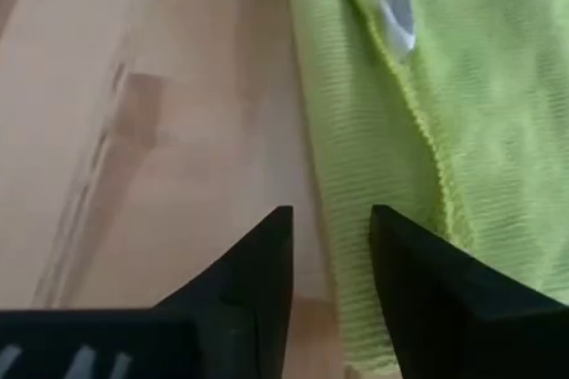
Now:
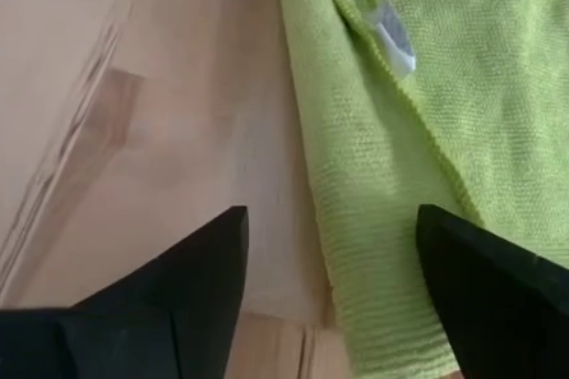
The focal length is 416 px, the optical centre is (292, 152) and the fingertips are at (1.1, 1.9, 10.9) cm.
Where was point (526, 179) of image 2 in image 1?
out of view
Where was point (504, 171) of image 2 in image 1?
[546, 131]
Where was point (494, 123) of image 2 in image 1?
[529, 82]
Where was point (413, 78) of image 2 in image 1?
[428, 50]
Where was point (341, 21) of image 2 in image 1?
[344, 0]
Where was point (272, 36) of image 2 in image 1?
[286, 23]
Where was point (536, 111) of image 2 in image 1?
out of view
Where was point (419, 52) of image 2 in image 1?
[438, 20]
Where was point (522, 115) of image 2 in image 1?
[559, 70]
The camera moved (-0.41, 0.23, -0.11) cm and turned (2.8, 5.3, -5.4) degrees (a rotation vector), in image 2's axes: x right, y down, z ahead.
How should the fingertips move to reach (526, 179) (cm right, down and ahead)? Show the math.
Same point in image 1: out of view, so can't triangulate
Estimated depth ≈ 14.6 cm
Right of the camera = (x - centre x) * depth / focal length = (526 - 292) * 14.6 / 416 = 8.2 cm
Down from the camera = (y - centre y) * depth / focal length = (179 - 152) * 14.6 / 416 = 0.9 cm
Offset = (right, down, depth) - fingertips = (8.2, 0.9, 14.6) - (1.1, 1.9, 10.9) = (7.1, -1.0, 3.7) cm
Would closing now pinch that exact spot? no
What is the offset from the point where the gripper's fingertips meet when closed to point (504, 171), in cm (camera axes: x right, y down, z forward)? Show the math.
Same point in image 1: (546, 131)
Lens distortion: small
Without the rotation = (546, 131) rotated by (-2.8, -5.3, 5.4) degrees = (496, 173)
Parallax in x = 496 - 504 = -8 px, too small to triangulate
Estimated depth ≈ 14.6 cm
Right of the camera = (x - centre x) * depth / focal length = (504 - 292) * 14.6 / 416 = 7.4 cm
Down from the camera = (y - centre y) * depth / focal length = (171 - 152) * 14.6 / 416 = 0.7 cm
Offset = (right, down, depth) - fingertips = (7.4, 0.7, 14.6) - (1.1, 1.9, 10.9) = (6.3, -1.2, 3.7) cm
Would closing now pinch that exact spot? no
